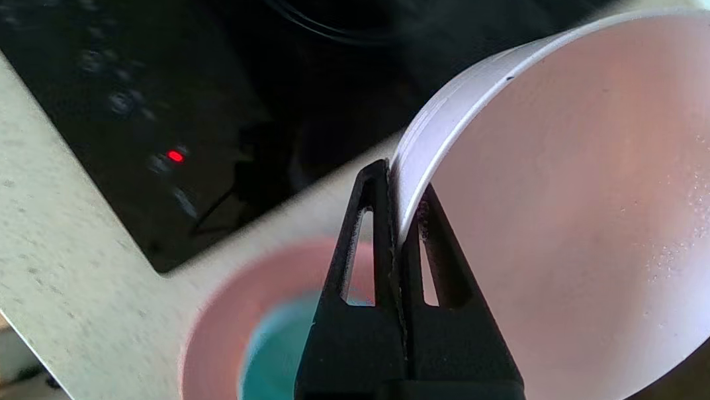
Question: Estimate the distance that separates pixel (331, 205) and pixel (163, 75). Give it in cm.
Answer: about 15 cm

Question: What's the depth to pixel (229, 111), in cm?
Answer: about 31 cm

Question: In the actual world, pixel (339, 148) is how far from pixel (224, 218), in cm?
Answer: about 10 cm

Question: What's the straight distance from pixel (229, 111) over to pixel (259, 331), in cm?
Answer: about 16 cm

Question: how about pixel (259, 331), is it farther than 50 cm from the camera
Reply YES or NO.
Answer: NO

